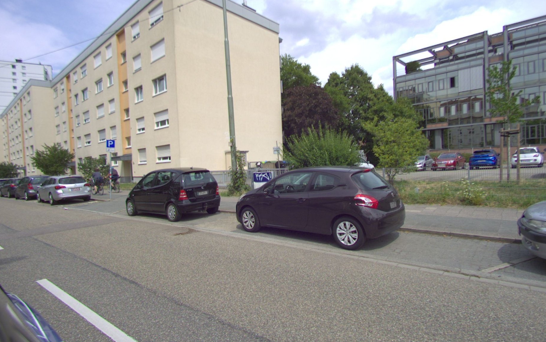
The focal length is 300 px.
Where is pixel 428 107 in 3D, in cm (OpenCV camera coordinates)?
(2286, -900, 4405)

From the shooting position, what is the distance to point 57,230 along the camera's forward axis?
25.3 feet

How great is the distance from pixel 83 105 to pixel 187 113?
74.2 feet

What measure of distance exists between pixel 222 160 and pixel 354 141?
14024mm

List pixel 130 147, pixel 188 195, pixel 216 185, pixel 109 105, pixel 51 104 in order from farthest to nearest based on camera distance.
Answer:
pixel 51 104 → pixel 109 105 → pixel 130 147 → pixel 216 185 → pixel 188 195

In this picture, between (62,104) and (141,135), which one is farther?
(62,104)

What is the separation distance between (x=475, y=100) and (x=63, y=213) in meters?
46.9

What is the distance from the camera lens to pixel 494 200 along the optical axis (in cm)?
859

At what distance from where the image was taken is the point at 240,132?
1076 inches

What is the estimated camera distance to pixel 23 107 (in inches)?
1996

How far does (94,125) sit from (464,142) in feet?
158

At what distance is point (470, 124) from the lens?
4059 cm

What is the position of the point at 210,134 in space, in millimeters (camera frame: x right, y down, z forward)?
(-5245, -2978, 24819)

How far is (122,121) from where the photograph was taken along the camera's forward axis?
1178 inches

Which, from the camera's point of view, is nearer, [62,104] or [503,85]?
[503,85]

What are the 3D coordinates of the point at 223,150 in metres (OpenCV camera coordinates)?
(-4.32, -1.71, 25.80)

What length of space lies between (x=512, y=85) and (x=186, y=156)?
1977cm

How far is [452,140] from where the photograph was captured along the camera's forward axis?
42356 millimetres

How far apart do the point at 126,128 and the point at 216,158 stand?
36.9ft

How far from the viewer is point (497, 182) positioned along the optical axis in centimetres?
1044

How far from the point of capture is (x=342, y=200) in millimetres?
5408

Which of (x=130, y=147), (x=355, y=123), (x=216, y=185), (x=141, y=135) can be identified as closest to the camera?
(x=216, y=185)

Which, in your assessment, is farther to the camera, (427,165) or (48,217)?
(48,217)
